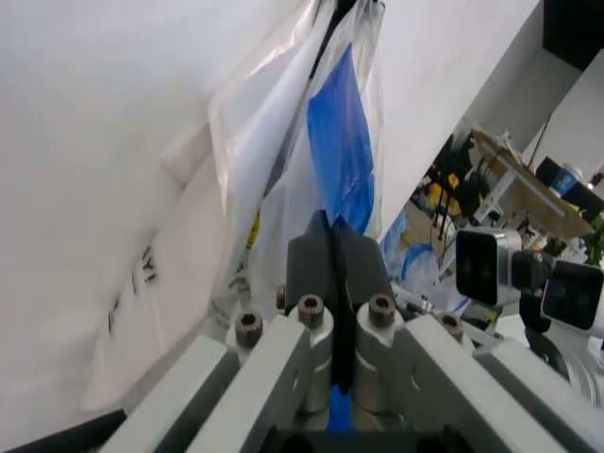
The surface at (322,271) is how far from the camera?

around 0.102 metres

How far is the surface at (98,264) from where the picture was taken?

around 0.310 metres

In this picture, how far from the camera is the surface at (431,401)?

around 0.067 metres

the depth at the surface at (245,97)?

around 0.272 metres

